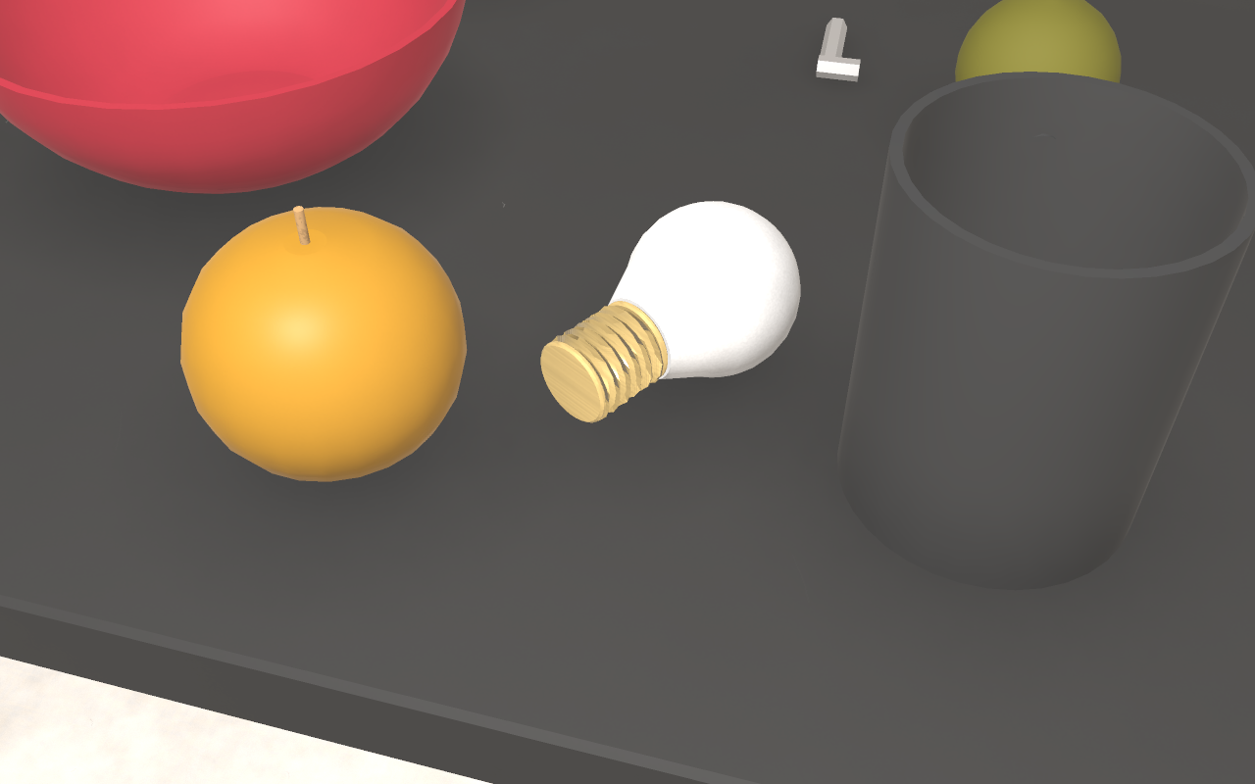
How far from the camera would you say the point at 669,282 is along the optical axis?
0.357 metres

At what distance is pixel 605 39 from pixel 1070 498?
1.010ft

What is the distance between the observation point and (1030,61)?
440mm

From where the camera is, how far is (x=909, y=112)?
1.014ft

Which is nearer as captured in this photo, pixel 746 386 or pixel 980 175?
pixel 980 175

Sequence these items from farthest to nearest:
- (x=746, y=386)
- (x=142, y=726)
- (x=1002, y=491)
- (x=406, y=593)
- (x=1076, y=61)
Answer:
(x=142, y=726) > (x=1076, y=61) > (x=746, y=386) > (x=406, y=593) > (x=1002, y=491)

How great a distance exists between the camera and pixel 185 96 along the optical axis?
499 millimetres

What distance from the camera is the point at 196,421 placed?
14.89 inches

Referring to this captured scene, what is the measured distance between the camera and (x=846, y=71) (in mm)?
512

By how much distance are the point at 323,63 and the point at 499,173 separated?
0.328 ft

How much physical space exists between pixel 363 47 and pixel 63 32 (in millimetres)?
110

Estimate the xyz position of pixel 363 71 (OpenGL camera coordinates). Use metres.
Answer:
(-0.082, 0.099, -0.402)

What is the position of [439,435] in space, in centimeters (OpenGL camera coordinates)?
(-5.4, -1.3, -37.5)

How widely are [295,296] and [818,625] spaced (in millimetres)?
153

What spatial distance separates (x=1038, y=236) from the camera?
35.2cm

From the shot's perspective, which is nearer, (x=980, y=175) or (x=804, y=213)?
(x=980, y=175)

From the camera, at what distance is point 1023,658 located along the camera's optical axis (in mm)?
320
